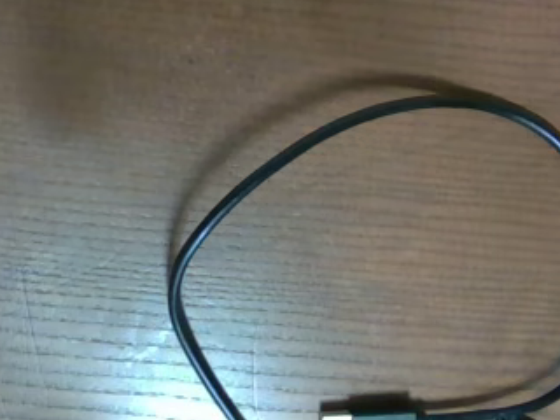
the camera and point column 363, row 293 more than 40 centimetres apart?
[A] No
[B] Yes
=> [A] No
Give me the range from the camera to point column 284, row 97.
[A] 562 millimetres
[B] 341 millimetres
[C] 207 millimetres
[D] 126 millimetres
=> [C] 207 millimetres
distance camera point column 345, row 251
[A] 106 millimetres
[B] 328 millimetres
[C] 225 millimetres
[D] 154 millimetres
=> [C] 225 millimetres
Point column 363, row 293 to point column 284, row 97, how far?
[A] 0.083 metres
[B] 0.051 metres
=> [A] 0.083 metres
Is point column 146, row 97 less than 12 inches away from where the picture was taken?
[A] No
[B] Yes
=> [B] Yes
